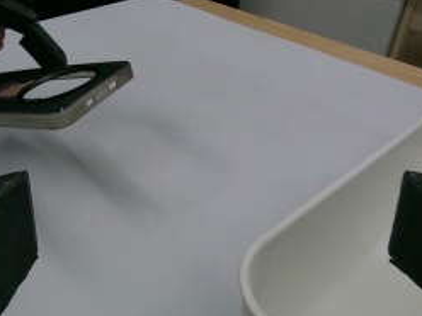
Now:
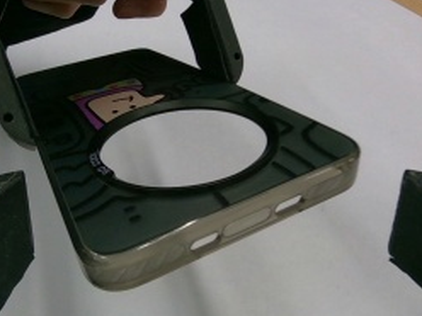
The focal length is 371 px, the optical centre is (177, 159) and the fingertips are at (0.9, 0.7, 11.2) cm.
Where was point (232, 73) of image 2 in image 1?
[62, 61]
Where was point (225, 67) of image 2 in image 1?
[57, 59]
